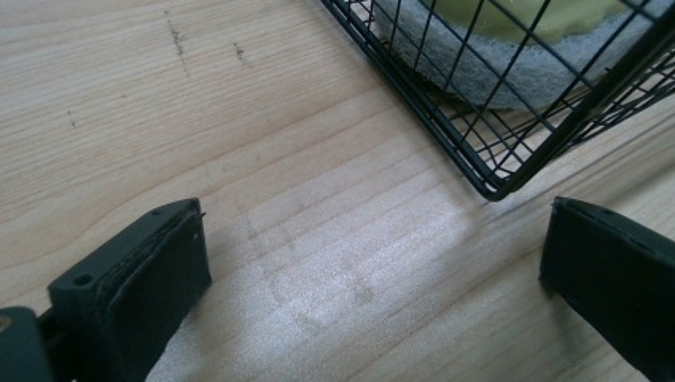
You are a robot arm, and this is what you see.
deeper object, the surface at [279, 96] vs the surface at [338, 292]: The surface at [279, 96]
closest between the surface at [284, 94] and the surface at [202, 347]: The surface at [202, 347]
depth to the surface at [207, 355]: 0.090 meters
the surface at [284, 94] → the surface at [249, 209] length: 0.047 meters
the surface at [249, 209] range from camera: 0.108 meters
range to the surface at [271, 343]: 0.091 meters
